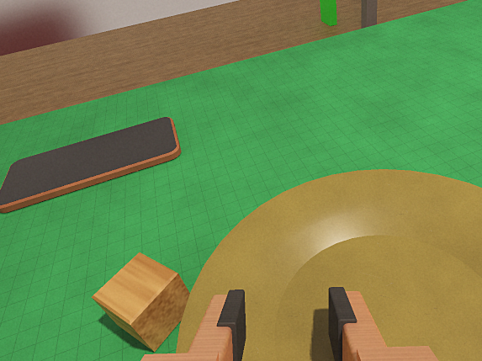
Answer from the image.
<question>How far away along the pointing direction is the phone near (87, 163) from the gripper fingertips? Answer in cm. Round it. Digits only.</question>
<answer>16</answer>
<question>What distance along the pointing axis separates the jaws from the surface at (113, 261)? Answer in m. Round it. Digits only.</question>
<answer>0.07</answer>
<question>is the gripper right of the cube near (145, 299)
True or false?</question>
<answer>true</answer>
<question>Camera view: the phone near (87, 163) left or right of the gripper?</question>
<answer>left</answer>
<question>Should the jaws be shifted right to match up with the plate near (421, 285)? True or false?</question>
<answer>true</answer>
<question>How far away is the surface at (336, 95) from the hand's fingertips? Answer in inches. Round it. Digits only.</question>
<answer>10</answer>
